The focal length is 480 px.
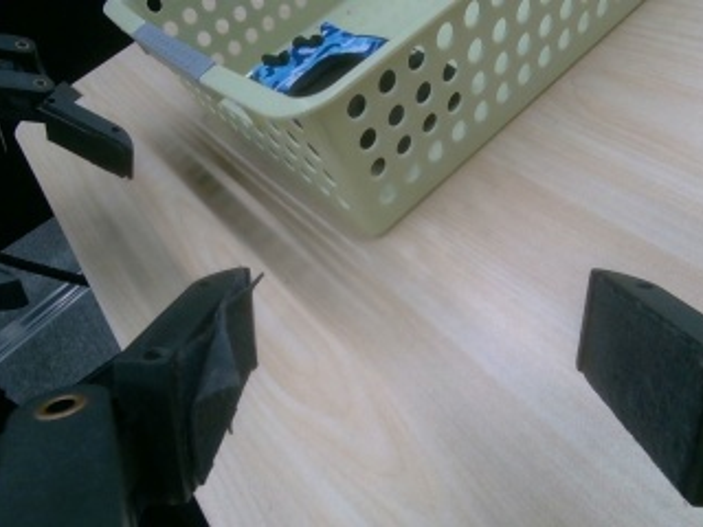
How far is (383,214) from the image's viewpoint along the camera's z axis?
211mm

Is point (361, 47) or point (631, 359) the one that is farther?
point (361, 47)

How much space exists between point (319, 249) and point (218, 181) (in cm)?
9.5

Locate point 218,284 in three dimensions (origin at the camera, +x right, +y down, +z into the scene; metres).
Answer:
(-0.025, 0.004, 0.091)

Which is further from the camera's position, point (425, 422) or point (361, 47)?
point (361, 47)

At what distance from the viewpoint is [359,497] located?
0.163 m

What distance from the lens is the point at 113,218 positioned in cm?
30.0

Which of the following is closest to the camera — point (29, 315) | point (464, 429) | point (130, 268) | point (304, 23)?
point (464, 429)

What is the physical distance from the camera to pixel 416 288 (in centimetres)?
20.1

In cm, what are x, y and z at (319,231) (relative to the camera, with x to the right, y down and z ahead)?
(-1.5, -1.6, 23.7)

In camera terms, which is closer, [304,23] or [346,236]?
[346,236]

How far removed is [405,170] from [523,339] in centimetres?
8.4

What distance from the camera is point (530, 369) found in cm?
16.8

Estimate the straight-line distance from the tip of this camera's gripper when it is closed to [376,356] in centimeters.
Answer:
8.4

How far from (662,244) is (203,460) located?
7.07 inches

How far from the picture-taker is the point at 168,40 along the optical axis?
218 mm

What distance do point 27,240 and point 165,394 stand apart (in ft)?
5.374

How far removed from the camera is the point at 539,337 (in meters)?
0.173

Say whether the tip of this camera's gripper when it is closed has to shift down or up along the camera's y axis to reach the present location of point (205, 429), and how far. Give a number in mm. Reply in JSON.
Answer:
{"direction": "down", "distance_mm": 19}

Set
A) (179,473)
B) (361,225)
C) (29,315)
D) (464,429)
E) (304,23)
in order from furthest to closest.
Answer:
(29,315) → (304,23) → (361,225) → (464,429) → (179,473)

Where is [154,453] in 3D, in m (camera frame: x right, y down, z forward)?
(-0.027, 0.026, 0.067)

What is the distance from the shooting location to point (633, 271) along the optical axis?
0.175 m

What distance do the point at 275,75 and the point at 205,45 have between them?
0.226 ft

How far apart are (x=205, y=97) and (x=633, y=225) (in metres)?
0.242

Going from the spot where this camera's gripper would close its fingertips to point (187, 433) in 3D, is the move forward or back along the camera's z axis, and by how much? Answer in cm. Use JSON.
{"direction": "back", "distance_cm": 4.3}

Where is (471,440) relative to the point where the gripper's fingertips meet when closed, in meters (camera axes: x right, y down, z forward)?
(0.027, 0.054, 0.049)

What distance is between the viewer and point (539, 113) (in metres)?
0.235
